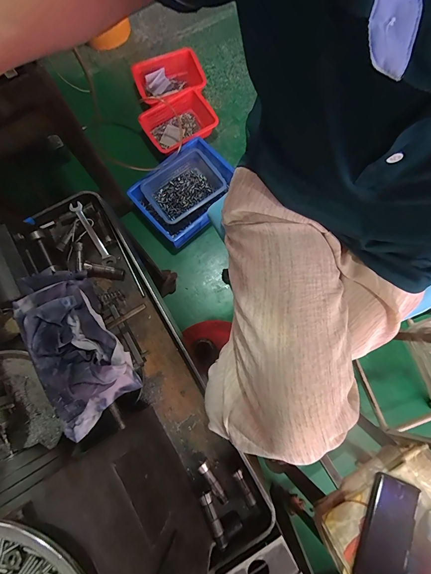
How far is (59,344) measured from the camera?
291mm

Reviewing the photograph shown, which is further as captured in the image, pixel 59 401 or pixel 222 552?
pixel 222 552

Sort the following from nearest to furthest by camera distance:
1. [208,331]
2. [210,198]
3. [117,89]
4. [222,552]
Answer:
[222,552]
[208,331]
[210,198]
[117,89]

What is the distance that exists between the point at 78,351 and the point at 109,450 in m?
0.14

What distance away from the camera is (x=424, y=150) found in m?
0.20

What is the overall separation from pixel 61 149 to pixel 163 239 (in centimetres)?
57.3

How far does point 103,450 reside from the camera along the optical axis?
33.6cm

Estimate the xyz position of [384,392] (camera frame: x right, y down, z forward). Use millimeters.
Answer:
(678, 421, 1149)

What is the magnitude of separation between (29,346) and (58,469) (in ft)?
0.42

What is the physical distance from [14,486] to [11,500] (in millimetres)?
10

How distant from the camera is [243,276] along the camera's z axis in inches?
14.22

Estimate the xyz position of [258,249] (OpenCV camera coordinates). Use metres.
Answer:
(0.054, -0.047, 0.362)

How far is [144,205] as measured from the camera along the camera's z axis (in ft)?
4.16

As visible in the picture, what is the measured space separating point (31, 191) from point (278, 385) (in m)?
1.38

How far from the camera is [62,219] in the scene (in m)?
0.59

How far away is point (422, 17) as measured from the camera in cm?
14.0

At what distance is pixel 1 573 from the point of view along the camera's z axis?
8.68 inches

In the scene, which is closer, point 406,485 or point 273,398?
point 273,398

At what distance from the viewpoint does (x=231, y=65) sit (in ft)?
4.78

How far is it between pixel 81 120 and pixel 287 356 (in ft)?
4.57

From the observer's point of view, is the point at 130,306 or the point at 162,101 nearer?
the point at 130,306

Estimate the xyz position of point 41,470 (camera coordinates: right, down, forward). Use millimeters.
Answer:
(-162, 171, 267)

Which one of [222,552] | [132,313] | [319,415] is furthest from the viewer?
[222,552]
